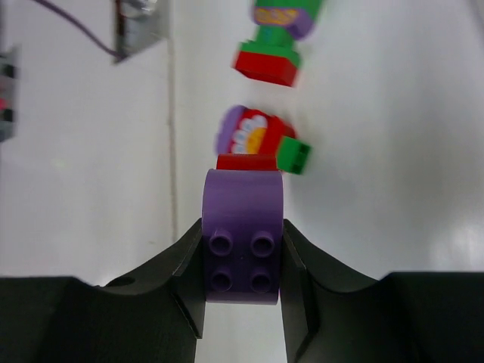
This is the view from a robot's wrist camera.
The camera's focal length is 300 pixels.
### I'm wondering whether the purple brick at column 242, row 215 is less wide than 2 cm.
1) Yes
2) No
2

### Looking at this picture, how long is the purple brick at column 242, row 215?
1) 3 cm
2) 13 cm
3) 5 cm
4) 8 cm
3

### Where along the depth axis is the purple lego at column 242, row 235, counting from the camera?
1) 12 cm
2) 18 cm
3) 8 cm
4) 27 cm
1

